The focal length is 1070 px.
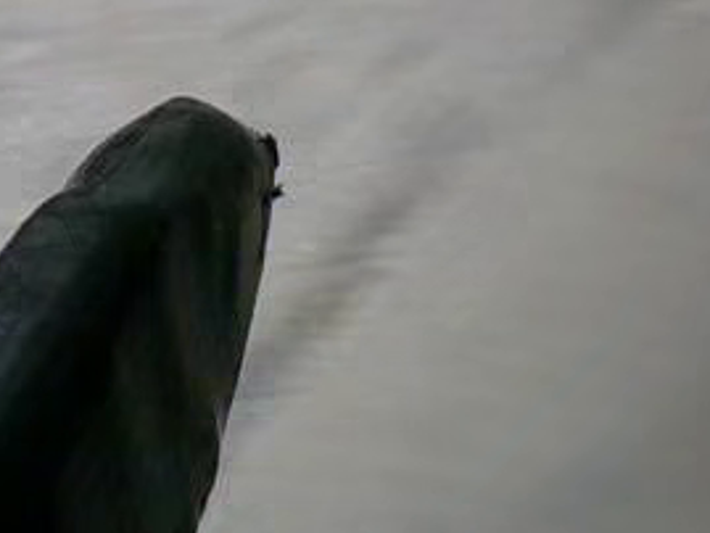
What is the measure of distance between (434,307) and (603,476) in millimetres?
121

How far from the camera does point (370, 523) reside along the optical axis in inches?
15.40

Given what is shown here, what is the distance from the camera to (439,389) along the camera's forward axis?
42.2cm

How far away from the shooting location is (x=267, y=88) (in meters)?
0.882

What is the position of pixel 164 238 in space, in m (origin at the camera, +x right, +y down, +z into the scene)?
(-0.013, -0.002, 0.078)

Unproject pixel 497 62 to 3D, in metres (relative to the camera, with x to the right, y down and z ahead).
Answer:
(0.117, -0.169, 0.882)

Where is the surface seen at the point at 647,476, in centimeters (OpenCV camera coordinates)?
(9.9, 7.1, 36.7)

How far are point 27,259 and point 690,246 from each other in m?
0.402

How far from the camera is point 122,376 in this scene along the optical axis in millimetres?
72

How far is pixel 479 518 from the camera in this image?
0.374 meters

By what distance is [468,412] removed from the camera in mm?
408

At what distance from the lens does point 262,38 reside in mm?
946

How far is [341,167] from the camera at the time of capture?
796 mm

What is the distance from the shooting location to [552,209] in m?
0.490
